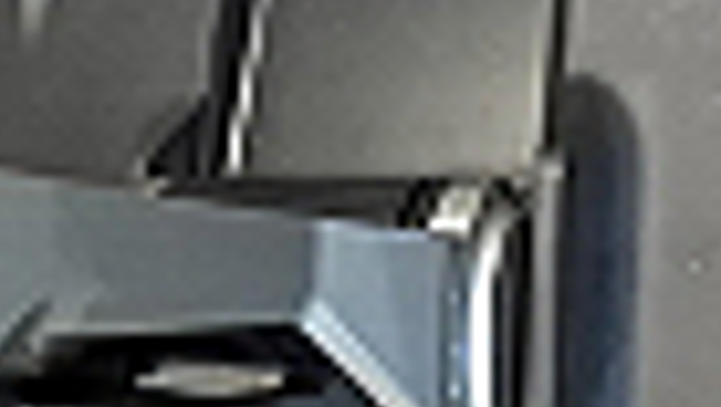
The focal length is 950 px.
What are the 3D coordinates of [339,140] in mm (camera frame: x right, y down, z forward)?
(-11, -33, 509)

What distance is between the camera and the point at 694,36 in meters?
0.41

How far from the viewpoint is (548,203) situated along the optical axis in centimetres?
37.4

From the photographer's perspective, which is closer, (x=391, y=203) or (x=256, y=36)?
(x=391, y=203)

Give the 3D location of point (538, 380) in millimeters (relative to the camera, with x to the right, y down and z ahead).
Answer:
(69, 70, 367)

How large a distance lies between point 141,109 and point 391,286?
265mm

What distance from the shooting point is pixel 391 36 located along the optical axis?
1.678ft

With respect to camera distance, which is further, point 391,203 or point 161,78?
point 161,78

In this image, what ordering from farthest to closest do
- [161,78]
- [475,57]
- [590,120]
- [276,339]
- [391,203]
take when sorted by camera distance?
[161,78], [475,57], [590,120], [391,203], [276,339]

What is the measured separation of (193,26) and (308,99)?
7.7 cm

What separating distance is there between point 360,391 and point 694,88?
0.640 ft

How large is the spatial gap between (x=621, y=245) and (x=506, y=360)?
78 mm

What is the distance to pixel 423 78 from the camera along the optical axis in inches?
19.42

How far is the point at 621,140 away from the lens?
1.338 ft

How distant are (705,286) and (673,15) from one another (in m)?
0.12

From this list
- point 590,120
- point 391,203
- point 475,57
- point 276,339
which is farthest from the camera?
point 475,57

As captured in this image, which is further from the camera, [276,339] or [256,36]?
[256,36]

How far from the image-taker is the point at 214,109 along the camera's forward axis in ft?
1.71

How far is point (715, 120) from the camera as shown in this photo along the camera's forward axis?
0.40 m

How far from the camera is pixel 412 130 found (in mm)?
487

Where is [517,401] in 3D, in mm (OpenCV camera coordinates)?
(61, 78, 367)

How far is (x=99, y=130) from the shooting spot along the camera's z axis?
1.779 feet

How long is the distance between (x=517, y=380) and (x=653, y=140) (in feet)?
0.39
